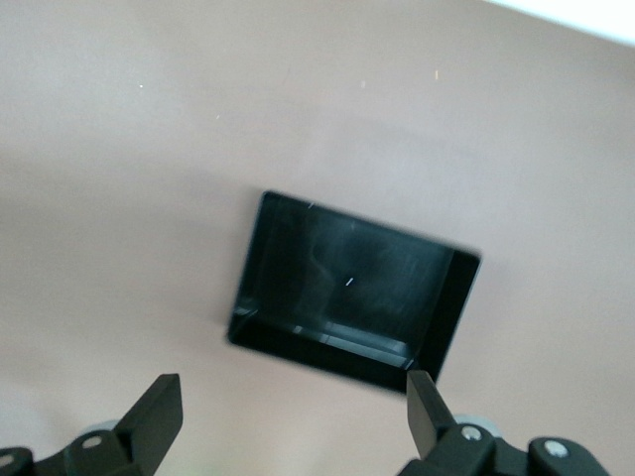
The range from the camera to pixel x=326, y=228 is 635 millimetres.
By my estimate, pixel x=504, y=279 is 622 millimetres from the camera.
From the viewpoint of this photo, pixel x=346, y=20 is 587 millimetres away.
Seen from the camera, pixel x=418, y=252 lies at a depth of 627 millimetres.
From the viewpoint of this photo, pixel x=245, y=170 is 633 millimetres away.
The direct distance between pixel x=326, y=228 and pixel x=406, y=111 works out to 223 millimetres.
Pixel x=406, y=111 lies at roughly 599 millimetres from the camera.
Pixel x=340, y=93 lies at roughly 603 millimetres from the camera.
